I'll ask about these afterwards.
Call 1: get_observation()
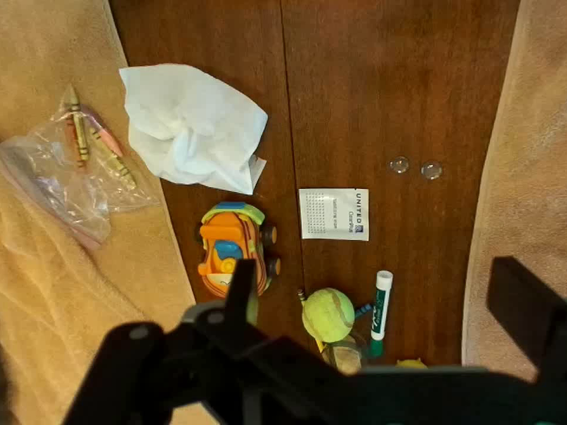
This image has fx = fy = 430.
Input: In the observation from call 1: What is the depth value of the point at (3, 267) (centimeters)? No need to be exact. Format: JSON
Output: {"estimate_cm": 65}
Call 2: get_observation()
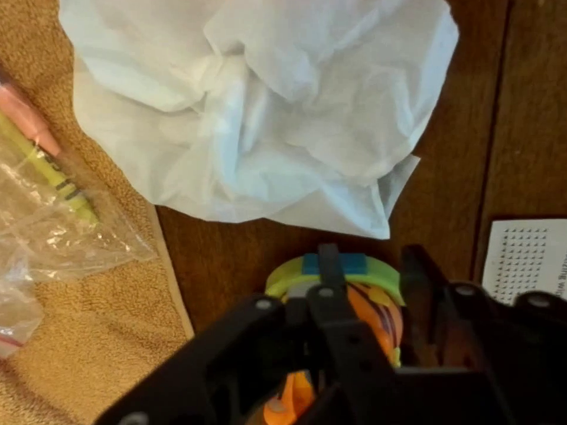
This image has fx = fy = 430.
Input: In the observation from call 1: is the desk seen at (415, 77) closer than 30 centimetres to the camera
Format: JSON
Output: {"estimate": false}
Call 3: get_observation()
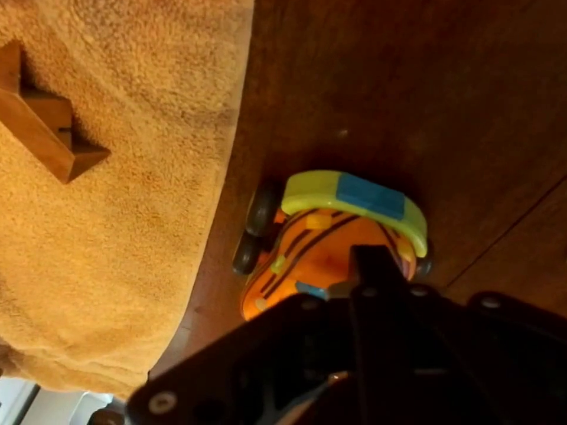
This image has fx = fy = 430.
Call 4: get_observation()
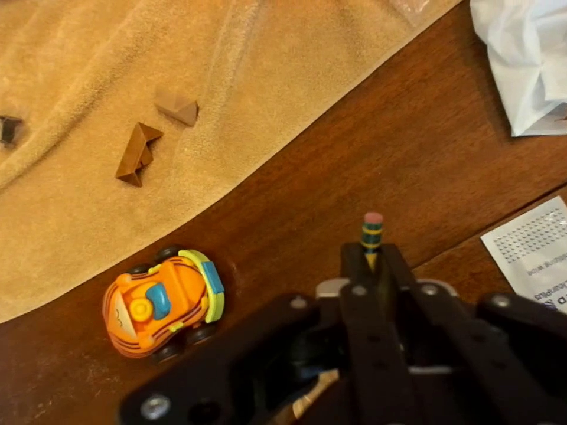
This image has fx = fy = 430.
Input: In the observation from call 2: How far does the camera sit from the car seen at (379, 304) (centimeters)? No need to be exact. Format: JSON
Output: {"estimate_cm": 20}
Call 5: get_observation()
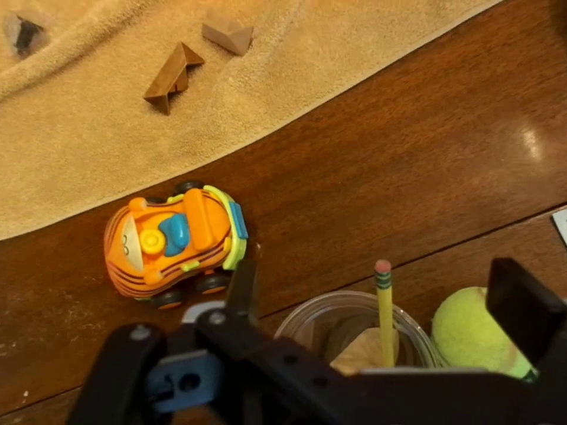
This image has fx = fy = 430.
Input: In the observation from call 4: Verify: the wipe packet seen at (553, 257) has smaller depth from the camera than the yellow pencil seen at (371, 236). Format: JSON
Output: {"estimate": false}
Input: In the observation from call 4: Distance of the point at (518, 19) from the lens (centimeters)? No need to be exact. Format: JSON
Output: {"estimate_cm": 31}
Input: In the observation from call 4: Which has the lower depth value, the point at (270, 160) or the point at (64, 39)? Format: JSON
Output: {"estimate": "point at (270, 160)"}
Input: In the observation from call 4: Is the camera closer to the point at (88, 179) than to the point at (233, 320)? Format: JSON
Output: {"estimate": false}
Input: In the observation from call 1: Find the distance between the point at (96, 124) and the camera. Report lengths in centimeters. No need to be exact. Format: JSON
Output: {"estimate_cm": 53}
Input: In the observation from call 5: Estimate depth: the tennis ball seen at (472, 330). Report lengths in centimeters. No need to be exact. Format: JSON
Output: {"estimate_cm": 25}
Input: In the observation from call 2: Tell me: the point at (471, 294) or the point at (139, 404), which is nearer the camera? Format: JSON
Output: {"estimate": "point at (139, 404)"}
